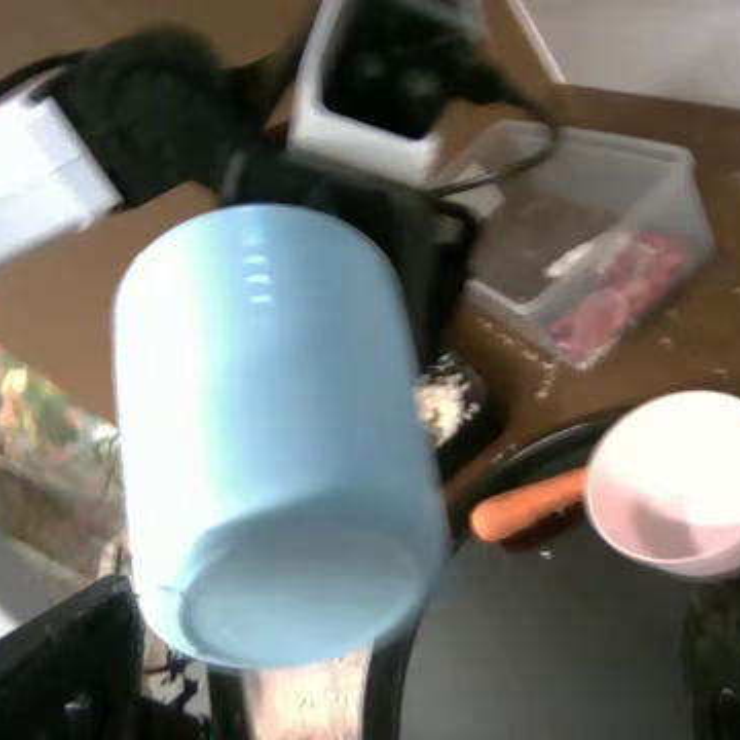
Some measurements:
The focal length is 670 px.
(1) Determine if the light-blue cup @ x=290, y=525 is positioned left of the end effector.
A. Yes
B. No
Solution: A
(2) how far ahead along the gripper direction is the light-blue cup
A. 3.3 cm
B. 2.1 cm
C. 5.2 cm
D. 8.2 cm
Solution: A
